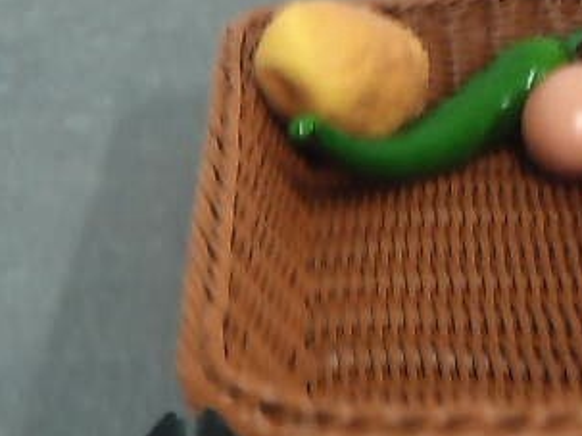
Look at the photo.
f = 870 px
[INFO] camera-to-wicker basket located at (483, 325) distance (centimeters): 31.0
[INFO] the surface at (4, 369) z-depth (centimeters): 30.7
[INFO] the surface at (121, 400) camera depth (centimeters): 29.2
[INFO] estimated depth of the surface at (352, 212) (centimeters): 36.7
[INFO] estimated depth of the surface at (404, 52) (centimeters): 37.4
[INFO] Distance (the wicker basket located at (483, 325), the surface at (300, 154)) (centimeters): 10.9
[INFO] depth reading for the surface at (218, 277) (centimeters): 24.9
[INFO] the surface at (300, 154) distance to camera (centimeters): 37.4
